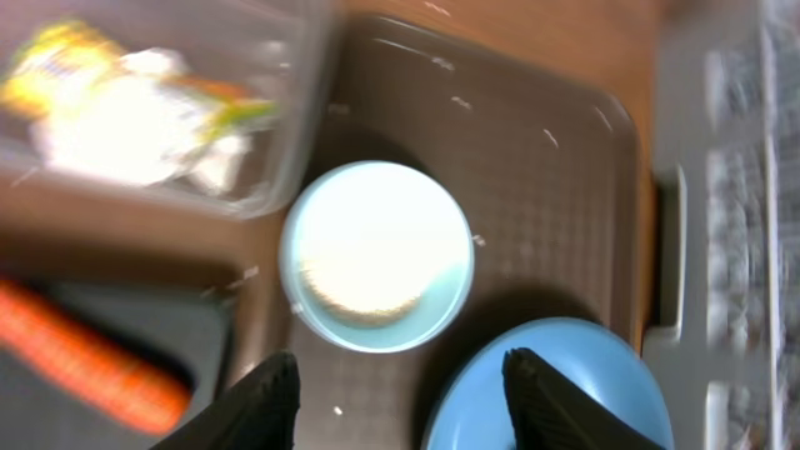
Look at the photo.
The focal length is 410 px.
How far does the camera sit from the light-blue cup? around 264 mm
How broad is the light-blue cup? around 123 mm
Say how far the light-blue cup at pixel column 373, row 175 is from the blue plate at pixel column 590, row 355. around 231 mm
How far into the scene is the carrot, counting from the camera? around 220 mm
